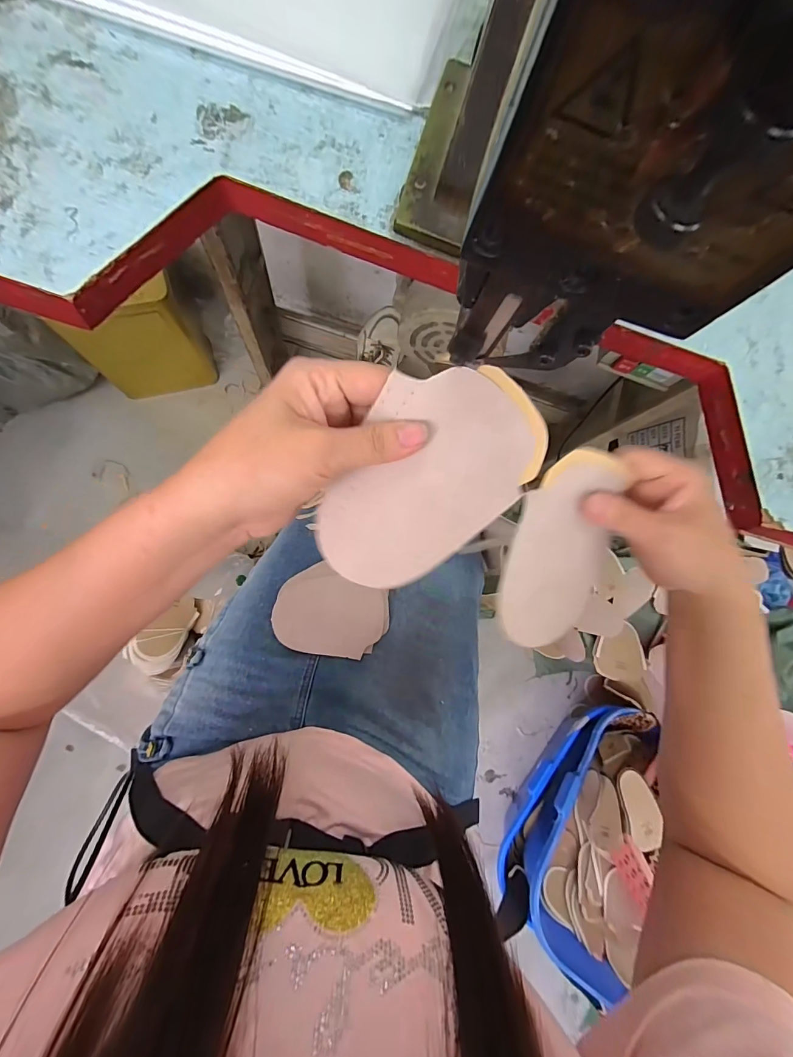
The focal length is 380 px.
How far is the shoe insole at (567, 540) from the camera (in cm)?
24.4
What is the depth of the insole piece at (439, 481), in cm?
20.5
